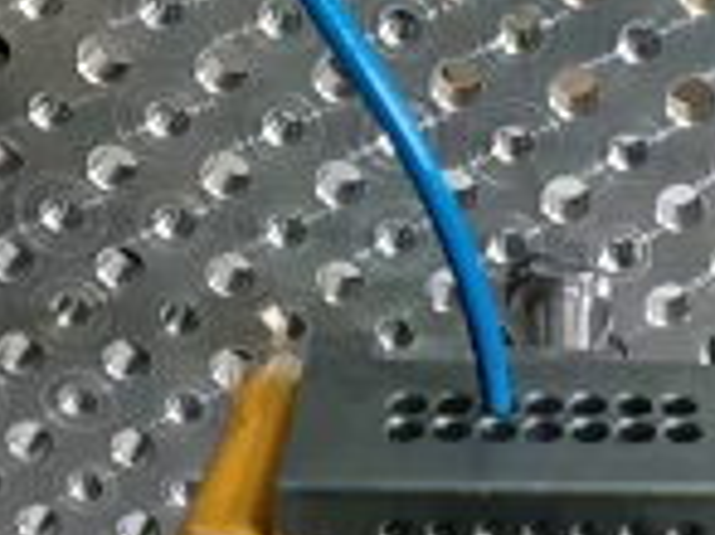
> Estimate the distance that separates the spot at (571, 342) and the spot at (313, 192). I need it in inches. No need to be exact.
2 inches or so.
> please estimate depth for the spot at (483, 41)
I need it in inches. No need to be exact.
Somewhere near 10 inches.
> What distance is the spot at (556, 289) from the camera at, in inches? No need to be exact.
The depth is 10 inches.
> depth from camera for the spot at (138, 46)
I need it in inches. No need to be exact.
Estimated at 10 inches.
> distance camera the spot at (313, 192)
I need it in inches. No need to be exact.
It's about 10 inches away.
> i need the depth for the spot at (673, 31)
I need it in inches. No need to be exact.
Around 9 inches.
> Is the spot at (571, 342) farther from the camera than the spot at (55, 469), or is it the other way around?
The spot at (55, 469) is deeper.
